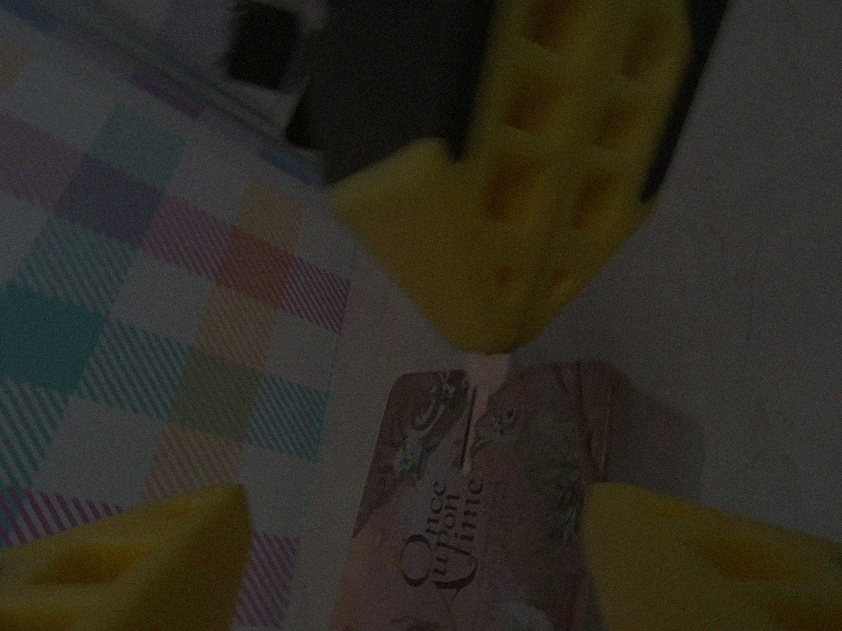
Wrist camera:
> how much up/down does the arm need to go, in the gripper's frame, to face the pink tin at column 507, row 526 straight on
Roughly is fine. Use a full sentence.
The TCP, moving up or down in the tool frame to center on the pink tin at column 507, row 526, needs to go 5 inches down.
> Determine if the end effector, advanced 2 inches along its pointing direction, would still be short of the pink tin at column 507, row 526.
Yep.
